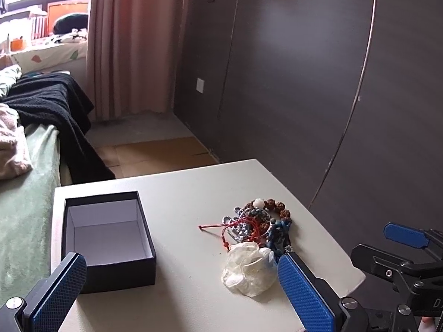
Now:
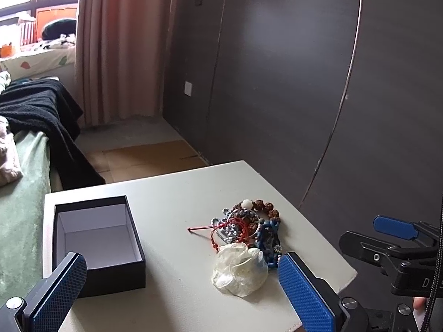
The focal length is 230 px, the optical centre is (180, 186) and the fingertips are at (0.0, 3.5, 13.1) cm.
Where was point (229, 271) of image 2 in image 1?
[239, 270]
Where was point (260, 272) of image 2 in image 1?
[270, 273]
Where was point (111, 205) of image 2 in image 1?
[122, 200]
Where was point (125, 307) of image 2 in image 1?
[133, 304]
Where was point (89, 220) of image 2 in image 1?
[99, 215]
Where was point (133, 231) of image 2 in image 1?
[144, 227]
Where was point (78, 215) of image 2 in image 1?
[88, 210]
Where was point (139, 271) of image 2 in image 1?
[149, 268]
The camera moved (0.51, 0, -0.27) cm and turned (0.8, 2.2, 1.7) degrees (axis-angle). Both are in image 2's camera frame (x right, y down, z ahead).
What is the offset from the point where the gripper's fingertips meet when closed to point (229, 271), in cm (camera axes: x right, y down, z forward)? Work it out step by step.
In image 1: (239, 270)
Lens distortion: small
Without the rotation = (239, 270) rotated by (-0.8, -2.2, -1.7) degrees = (232, 271)
Shift in x = 232 − 229 = 3 px, too small to triangulate
Depth ≈ 27.7 cm
Right of the camera ≈ 6.2 cm
Down from the camera ≈ 10.9 cm
From the fingertips = (right, down, depth) − fingertips = (6.2, 10.9, 27.7) − (0.0, 3.5, 13.1) = (6.2, 7.4, 14.6) cm
Would the fingertips close on that exact spot? no
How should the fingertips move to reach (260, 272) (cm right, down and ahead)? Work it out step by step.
In image 1: (270, 273)
Lens distortion: too large to triangulate
Depth ≈ 27.3 cm
Right of the camera ≈ 10.4 cm
Down from the camera ≈ 11.3 cm
From the fingertips = (right, down, depth) − fingertips = (10.4, 11.3, 27.3) − (0.0, 3.5, 13.1) = (10.4, 7.8, 14.2) cm
Would the fingertips close on that exact spot? no
